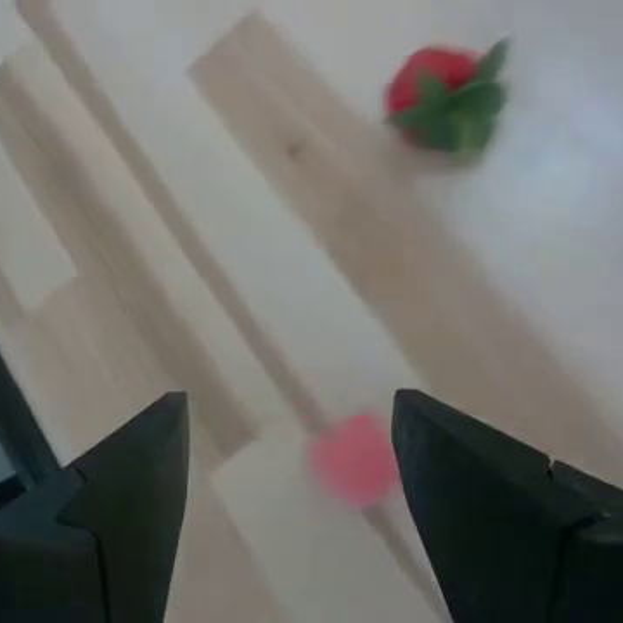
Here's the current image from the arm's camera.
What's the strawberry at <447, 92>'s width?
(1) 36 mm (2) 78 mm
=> (1) 36 mm
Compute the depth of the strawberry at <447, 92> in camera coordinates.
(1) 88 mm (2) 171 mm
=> (2) 171 mm
